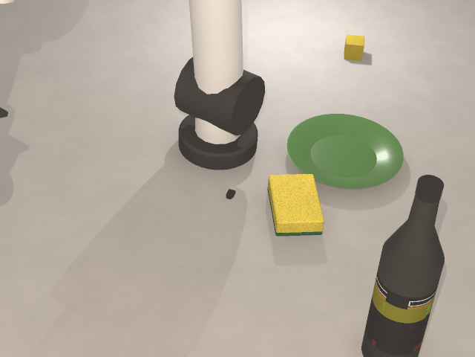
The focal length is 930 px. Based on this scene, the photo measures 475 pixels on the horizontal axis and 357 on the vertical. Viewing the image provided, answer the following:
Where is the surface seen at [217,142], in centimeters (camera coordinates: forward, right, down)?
(151.5, -3.2, -5.9)

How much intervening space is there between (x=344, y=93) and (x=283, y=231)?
398mm

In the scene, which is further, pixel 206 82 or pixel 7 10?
pixel 7 10

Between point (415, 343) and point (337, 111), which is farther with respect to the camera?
point (337, 111)

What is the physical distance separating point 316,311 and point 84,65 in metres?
0.70

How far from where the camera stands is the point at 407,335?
1.18 meters

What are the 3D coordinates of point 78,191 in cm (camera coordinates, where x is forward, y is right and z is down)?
(146.7, -25.1, 2.0)

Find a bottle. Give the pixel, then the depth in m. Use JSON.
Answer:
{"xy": [407, 279], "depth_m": 1.111}

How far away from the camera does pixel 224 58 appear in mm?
1397

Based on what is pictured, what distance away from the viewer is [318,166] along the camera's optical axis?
153.6cm

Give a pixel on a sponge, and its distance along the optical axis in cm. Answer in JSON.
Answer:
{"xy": [295, 204], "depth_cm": 142.4}

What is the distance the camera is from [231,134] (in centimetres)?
151.4

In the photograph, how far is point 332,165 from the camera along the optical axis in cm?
153.9

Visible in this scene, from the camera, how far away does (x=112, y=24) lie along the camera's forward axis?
1840 millimetres

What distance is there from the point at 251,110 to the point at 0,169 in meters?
0.41

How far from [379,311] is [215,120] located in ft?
1.46

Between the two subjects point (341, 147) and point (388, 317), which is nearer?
point (388, 317)

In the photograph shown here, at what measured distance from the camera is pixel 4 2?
910 millimetres

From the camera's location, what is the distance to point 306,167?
4.978 ft
